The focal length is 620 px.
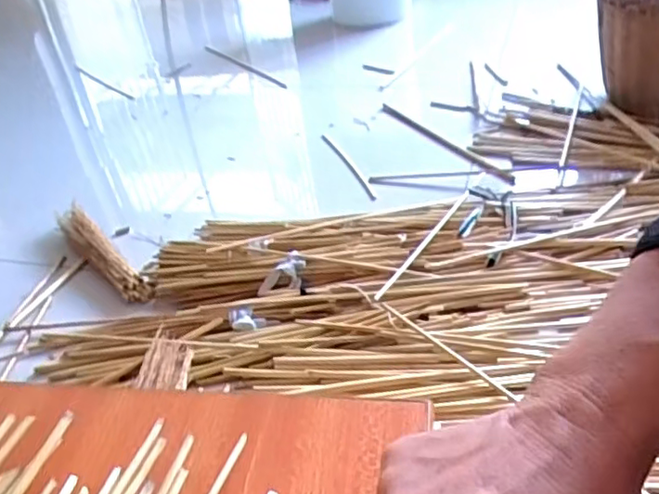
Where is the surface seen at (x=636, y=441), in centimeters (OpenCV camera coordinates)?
(10.6, 6.7, 21.3)

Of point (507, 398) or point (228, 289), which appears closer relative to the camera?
point (507, 398)

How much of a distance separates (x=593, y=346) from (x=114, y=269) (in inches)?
32.01

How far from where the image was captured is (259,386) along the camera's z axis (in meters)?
0.74

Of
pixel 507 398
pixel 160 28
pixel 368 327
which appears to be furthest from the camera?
pixel 160 28

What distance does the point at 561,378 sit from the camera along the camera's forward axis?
23.6cm

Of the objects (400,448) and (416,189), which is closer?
(400,448)

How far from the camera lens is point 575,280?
2.654 ft

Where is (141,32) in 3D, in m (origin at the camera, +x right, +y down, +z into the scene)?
(-0.820, -0.937, 2.698)

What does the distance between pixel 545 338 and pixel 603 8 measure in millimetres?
680

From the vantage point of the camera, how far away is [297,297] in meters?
0.83

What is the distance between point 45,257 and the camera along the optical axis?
1.07 meters

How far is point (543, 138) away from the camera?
111.8 centimetres

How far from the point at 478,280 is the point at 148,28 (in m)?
2.28

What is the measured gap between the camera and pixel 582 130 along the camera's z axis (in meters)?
1.10

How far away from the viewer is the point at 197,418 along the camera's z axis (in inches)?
17.38

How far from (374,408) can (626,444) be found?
22.9cm

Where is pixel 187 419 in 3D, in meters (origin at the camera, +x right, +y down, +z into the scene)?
(-0.102, 0.123, 0.442)

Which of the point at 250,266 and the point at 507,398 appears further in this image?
the point at 250,266

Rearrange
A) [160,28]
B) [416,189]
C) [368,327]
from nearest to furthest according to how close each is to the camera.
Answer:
[368,327]
[416,189]
[160,28]

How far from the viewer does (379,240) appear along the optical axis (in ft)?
2.93

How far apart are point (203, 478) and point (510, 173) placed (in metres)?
0.79

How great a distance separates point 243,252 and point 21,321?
13.06 inches
